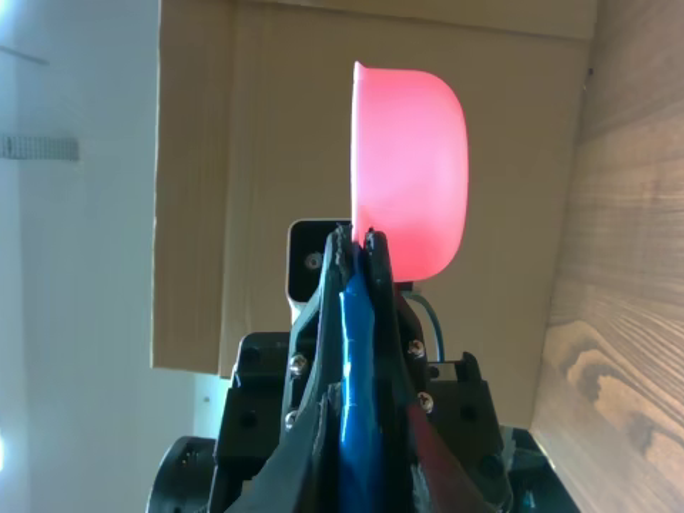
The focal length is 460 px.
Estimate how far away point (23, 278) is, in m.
2.198
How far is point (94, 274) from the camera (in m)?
2.215
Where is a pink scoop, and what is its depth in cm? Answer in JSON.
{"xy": [408, 136], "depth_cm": 13.9}
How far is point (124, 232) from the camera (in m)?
2.190
